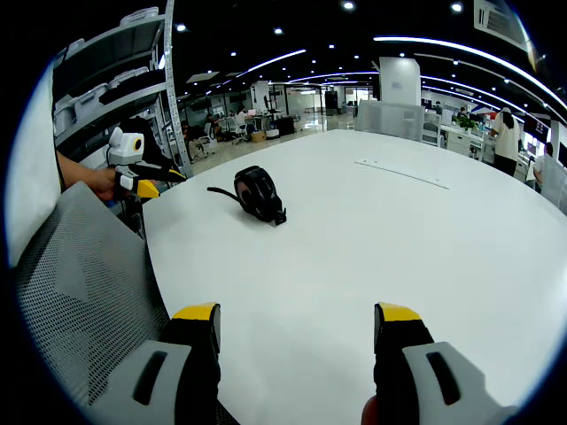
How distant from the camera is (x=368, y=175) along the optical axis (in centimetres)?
44.9

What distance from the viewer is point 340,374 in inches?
4.65

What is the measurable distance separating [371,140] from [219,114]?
6102 millimetres

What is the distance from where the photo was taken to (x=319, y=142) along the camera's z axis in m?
0.82

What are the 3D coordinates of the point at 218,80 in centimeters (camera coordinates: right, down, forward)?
(-244.7, -461.1, 472.7)

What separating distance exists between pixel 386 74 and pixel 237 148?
479.0 cm

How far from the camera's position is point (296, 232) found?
11.53 inches

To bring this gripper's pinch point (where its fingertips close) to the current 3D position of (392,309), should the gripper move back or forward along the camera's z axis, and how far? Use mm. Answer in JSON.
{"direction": "back", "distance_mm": 40}

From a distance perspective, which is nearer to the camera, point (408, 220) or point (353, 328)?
point (353, 328)

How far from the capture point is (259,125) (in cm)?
464.4

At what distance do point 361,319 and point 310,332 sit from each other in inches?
2.11

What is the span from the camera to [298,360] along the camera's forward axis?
136 millimetres

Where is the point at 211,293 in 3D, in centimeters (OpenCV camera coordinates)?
(-10.1, 9.6, 20.8)

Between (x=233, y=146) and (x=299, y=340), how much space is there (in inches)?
196.72

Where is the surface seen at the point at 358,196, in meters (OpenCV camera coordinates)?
(0.138, -0.043, 0.367)

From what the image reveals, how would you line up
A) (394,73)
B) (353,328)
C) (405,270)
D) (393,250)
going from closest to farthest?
1. (353,328)
2. (405,270)
3. (393,250)
4. (394,73)

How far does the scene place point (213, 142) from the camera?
14.204ft

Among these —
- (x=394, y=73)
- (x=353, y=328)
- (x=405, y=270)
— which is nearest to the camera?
(x=353, y=328)

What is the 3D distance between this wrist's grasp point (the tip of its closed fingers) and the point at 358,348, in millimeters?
87

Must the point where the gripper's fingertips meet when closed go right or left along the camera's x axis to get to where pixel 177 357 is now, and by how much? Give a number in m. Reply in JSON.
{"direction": "left", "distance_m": 0.048}

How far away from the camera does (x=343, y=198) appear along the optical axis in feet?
1.20

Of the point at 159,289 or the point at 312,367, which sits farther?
the point at 159,289

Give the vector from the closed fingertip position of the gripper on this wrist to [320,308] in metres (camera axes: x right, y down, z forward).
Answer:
(0.027, 0.036, 0.056)

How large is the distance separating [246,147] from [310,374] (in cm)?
452.8

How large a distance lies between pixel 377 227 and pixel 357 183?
0.548 ft

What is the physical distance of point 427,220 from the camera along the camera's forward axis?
275 millimetres

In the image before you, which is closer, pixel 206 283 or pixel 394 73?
pixel 206 283
